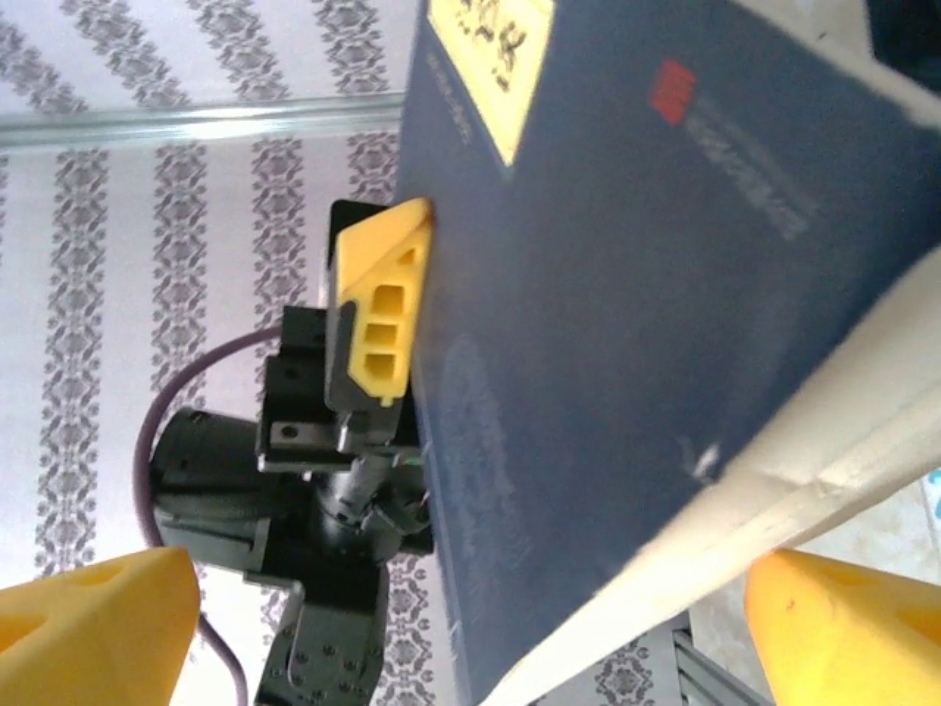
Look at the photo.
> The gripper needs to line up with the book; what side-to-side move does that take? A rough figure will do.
Right: 23 millimetres.
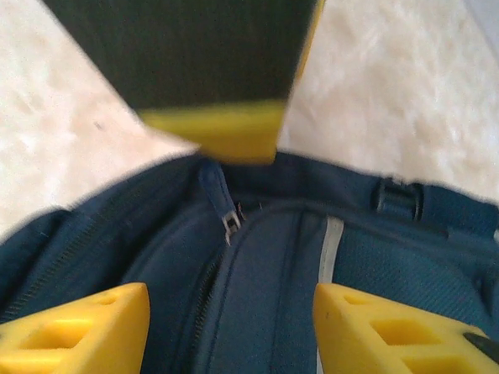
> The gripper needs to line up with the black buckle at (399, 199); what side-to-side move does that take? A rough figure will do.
Right: 118 millimetres.
